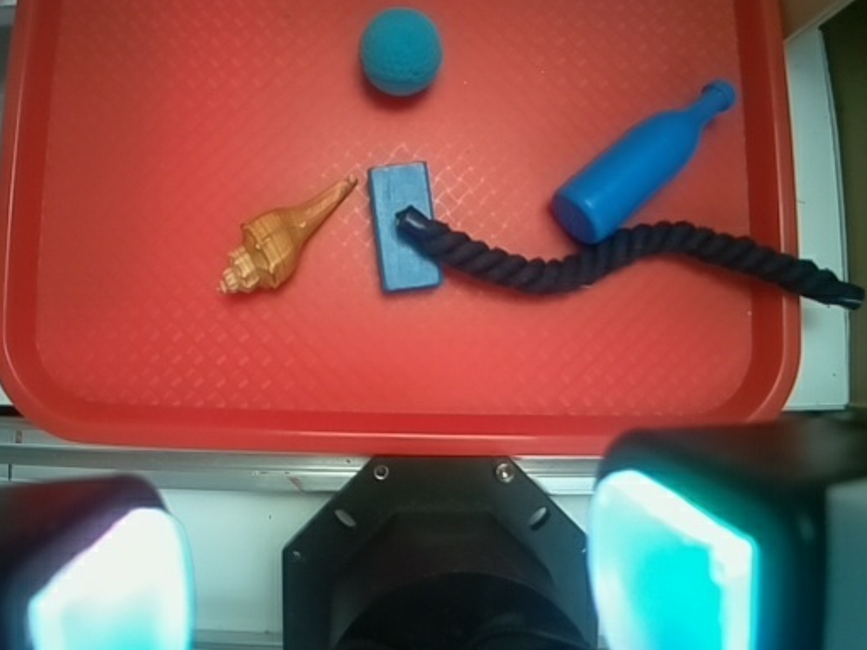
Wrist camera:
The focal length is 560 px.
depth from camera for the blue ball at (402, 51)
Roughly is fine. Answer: 10 in
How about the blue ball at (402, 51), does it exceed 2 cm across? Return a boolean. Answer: True
